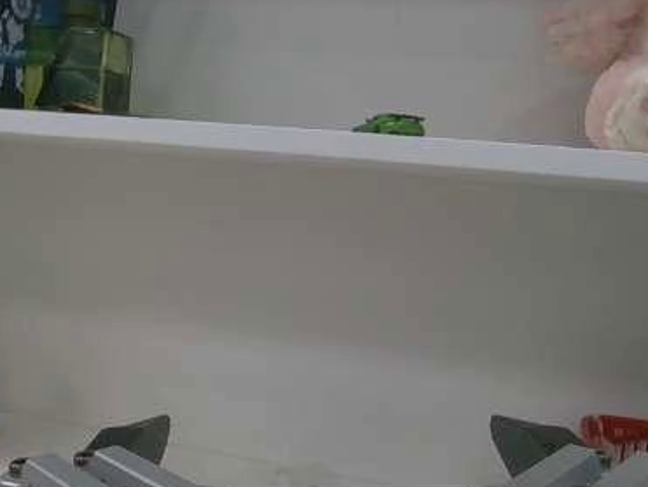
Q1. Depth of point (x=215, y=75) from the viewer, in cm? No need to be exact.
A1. About 74 centimeters from the camera.

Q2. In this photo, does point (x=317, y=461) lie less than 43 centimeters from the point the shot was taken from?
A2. No.

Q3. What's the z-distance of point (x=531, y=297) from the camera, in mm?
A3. About 682 millimeters from the camera.

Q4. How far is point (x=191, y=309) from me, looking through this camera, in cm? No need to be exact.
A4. Roughly 76 centimeters from the viewpoint.

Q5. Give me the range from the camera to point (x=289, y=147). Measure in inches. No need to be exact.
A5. Roughly 19 inches from the viewpoint.

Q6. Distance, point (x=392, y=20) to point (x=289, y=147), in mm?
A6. Straight line: 280 millimeters.

